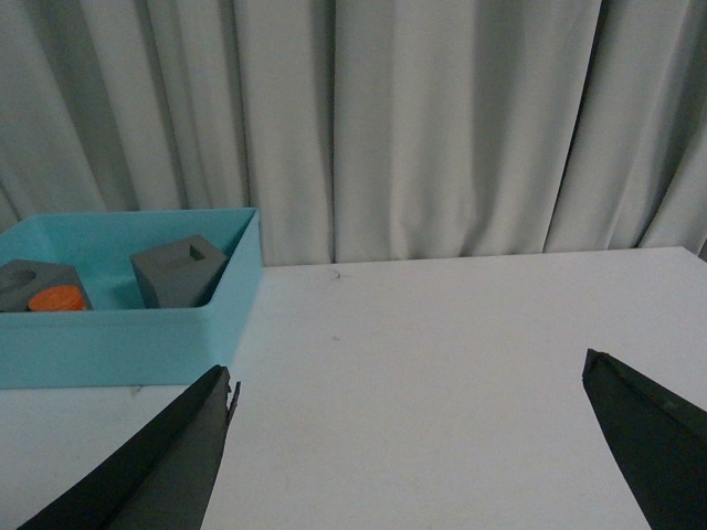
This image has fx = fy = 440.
How far should the end effector advance along its axis to be level with the recessed cube at (178, 273), in cm? A rough figure will do. Answer in JSON.
Answer: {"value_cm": 35}
Is the gripper currently to the right of the recessed cube at (178, 273), so that it must move left? Answer in JSON.
Answer: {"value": true}
